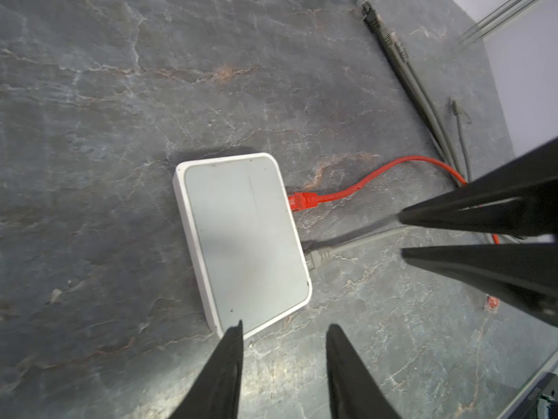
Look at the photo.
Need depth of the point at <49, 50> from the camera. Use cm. 13.6 cm.
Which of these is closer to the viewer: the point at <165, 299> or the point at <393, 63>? The point at <165, 299>.
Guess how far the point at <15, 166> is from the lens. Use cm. 12.0 cm.
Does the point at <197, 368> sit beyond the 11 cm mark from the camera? Yes.
